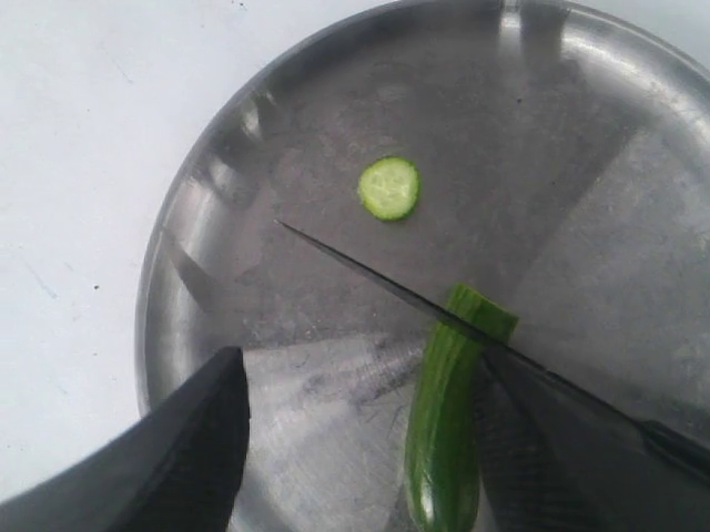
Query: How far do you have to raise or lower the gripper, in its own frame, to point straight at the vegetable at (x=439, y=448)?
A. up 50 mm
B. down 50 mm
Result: B. down 50 mm
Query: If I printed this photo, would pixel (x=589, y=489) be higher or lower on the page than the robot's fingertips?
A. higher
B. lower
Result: B. lower
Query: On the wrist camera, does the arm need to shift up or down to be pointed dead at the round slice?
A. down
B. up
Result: B. up
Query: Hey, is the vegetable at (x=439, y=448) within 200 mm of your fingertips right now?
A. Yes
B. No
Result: A. Yes
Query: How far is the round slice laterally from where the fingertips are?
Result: Right 12 mm.
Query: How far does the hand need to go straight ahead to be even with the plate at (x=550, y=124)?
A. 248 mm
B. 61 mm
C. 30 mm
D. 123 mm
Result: D. 123 mm
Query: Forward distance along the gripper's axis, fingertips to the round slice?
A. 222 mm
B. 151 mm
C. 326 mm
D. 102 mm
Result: D. 102 mm
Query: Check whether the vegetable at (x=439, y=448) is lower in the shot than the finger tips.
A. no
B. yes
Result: B. yes
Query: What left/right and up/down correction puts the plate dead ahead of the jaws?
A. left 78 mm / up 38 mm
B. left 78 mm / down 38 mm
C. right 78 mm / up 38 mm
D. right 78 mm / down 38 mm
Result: C. right 78 mm / up 38 mm
